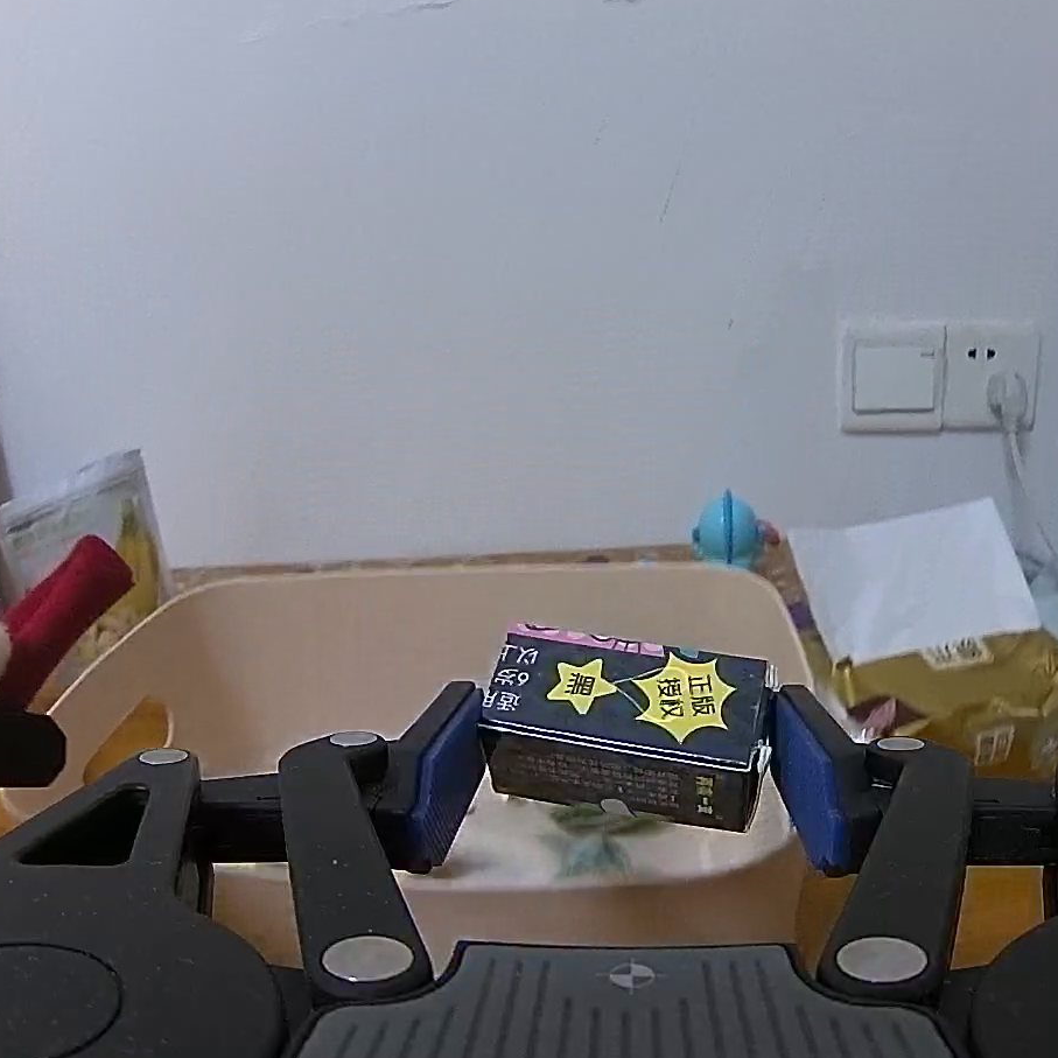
Which has the shorter real-world length, the black box @ (653, 729) or the white paper @ (939, 576)? The black box.
Destination is the black box @ (653, 729). Moving the white paper @ (939, 576) there: closer to the camera or farther from the camera? Closer.
To get the black box @ (653, 729) over to the white paper @ (939, 576), would it have to go right or left in the image? Right.
